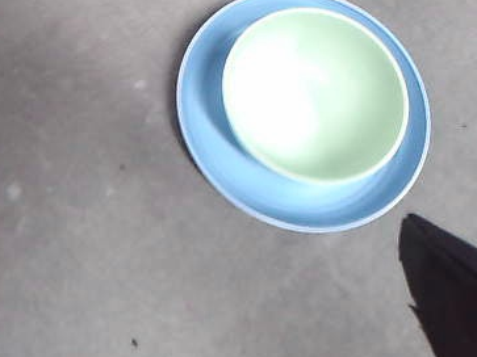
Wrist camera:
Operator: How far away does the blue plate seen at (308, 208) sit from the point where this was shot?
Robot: I'd estimate 17.6 inches.
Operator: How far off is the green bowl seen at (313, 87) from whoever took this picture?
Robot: I'd say 19.4 inches.
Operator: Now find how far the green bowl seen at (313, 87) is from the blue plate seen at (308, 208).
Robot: Around 4.0 inches, point to point.
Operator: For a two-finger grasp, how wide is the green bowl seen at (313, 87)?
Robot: About 5.3 inches across.
